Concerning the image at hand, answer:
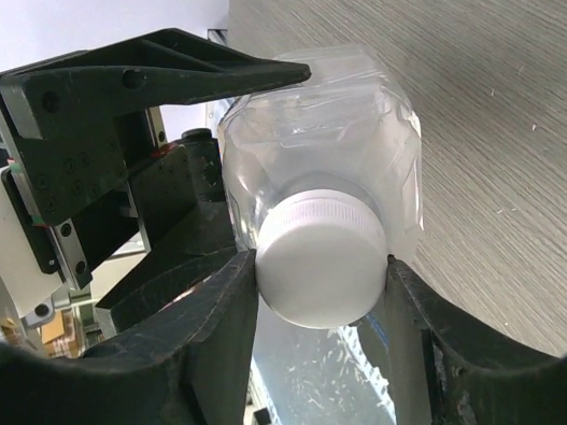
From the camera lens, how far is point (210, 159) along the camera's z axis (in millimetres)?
297

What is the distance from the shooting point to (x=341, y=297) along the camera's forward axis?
13.8cm

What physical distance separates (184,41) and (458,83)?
0.166m

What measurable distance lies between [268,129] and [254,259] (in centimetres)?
5.6

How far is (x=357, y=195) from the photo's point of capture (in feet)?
0.512

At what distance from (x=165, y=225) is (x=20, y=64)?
1.769ft

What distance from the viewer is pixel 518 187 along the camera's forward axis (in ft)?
0.839

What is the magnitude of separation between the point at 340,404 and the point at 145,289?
381mm

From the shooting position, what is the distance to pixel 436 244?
0.332 m

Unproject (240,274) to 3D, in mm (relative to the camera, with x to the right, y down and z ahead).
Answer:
(-11, 16, 121)

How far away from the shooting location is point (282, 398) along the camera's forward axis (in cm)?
73.2

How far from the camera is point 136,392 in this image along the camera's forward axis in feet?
0.192

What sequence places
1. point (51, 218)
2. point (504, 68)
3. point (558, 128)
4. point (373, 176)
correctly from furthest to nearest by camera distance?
point (504, 68) → point (558, 128) → point (51, 218) → point (373, 176)

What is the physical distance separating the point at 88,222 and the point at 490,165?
0.732 ft

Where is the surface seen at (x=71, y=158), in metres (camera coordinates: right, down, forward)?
(-0.087, -0.022, 0.201)

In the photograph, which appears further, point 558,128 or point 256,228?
point 558,128

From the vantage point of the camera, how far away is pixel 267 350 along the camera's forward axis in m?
0.757

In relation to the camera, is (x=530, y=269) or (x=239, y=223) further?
(x=530, y=269)

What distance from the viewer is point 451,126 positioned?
0.970 ft

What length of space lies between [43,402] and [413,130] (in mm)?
156

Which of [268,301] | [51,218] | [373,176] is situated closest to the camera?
[268,301]

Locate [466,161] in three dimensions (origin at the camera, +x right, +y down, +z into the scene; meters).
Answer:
(0.118, -0.033, 0.289)
